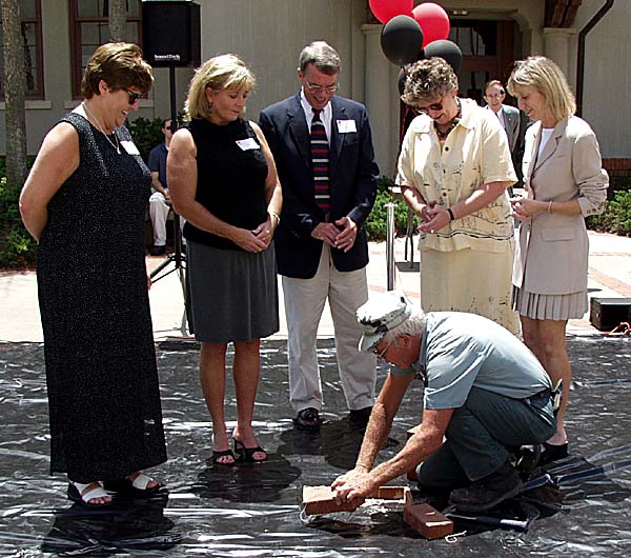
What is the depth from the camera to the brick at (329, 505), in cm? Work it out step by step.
Edges: (302, 500), (412, 500)
Physical size parallel to the image plane ≈ 36.7 cm
Apparent size = 412 - 302 = 110 px
Focal length ≈ 930 px
Depth = focal length × physical size / apparent size = 930 × 36.7 / 110 = 310.3 cm
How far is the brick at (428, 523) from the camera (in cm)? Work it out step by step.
Edges: (405, 504), (449, 535)
Physical size parallel to the image plane ≈ 16.9 cm
Apparent size = √((449 - 405)² + (535 - 504)²) = 54 px
Depth = focal length × physical size / apparent size = 930 × 16.9 / 54 = 291.1 cm
